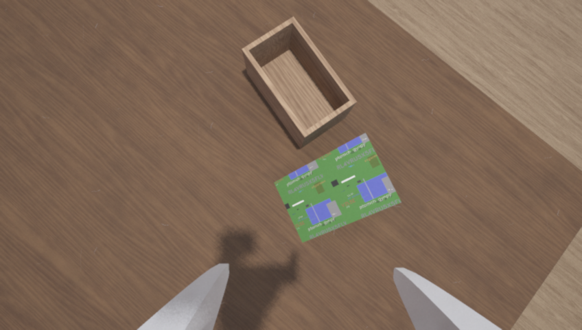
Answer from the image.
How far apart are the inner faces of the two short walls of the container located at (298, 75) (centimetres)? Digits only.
14
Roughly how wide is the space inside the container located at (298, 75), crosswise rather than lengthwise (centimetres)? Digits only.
8
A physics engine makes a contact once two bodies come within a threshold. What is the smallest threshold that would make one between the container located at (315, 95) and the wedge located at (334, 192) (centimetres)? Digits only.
3
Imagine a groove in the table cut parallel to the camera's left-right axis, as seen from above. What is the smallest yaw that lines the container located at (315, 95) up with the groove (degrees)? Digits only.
55
